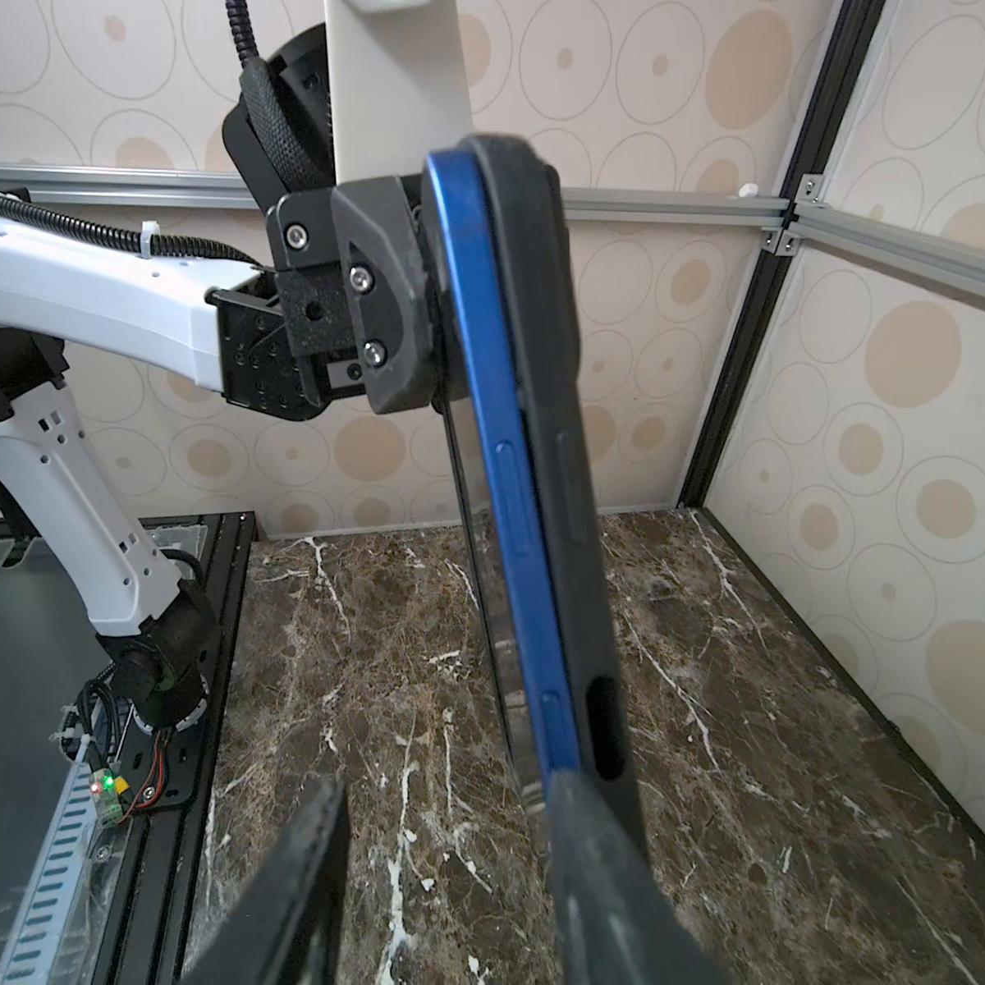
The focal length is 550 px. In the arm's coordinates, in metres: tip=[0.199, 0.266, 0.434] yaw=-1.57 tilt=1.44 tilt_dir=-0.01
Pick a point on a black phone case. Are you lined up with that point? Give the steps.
Black phone case: at (557, 409)
Going straight down, the gripper lands: below the picture
Gap right in the picture ≈ 0.013 m
Gap up in the picture ≈ 0.029 m
Picture right, in the arm's axes = (cos(yaw), sin(yaw)) = (cos(-1.57), sin(-1.57)) = (0.001, -1.000)
Picture up, in the arm's axes = (-sin(yaw), cos(yaw)) = (1.000, 0.001)
Move = gap right × picture right + gap up × picture up = 0.013 × (0.001, -1.000) + 0.029 × (1.000, 0.001) = (0.029, -0.013) m
Target = tip + move = (0.199, 0.266) + (0.029, -0.013) = (0.228, 0.253) m
Distance to move = √(0.029² + (-0.013)²) = 0.032 m
Lined up (within 0.02 m)? 0.032 ≥ 0.02, so no
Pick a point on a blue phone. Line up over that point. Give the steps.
Blue phone: at (506, 477)
Going straight down, the gripper lands: below the picture
Gap right in the picture ≈ 0.006 m
Gap up in the picture ≈ 0.023 m
Picture right, in the arm's axes = (cos(yaw), sin(yaw)) = (cos(-1.57), sin(-1.57)) = (0.001, -1.000)
Picture up, in the arm's axes = (-sin(yaw), cos(yaw)) = (1.000, 0.001)
Move = gap right × picture right + gap up × picture up = 0.006 × (0.001, -1.000) + 0.023 × (1.000, 0.001) = (0.023, -0.006) m
Target = tip + move = (0.199, 0.266) + (0.023, -0.006) = (0.222, 0.260) m
Distance to move = √(0.023² + (-0.006)²) = 0.024 m
Lined up to begin with (within 0.02 m)? 0.024 ≥ 0.02, so no
